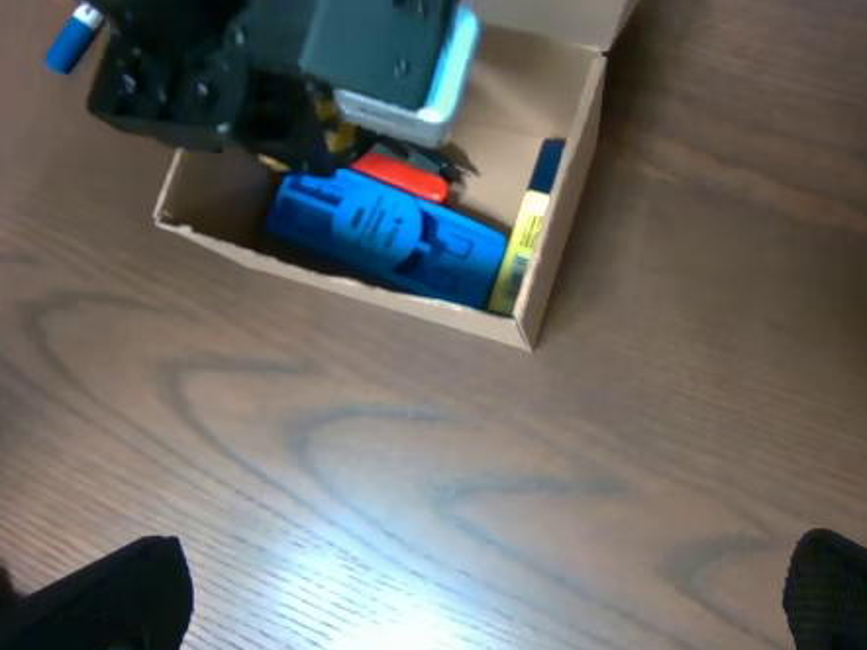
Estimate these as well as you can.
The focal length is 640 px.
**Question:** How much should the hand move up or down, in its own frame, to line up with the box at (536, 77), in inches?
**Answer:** Shift 2.4 inches up.

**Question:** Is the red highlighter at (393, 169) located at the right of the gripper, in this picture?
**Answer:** No

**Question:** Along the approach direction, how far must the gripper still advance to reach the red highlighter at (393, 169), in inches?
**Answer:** 12.5 inches more.

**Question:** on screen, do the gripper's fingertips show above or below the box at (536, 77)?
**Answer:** The gripper's fingertips appear below the box at (536, 77) in the image.

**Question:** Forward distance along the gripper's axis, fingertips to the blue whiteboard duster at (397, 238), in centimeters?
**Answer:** About 29.0 centimeters.

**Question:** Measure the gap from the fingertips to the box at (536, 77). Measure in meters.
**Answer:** 0.296 meters, roughly.

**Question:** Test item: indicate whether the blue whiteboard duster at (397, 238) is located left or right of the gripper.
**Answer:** Left for the blue whiteboard duster at (397, 238).

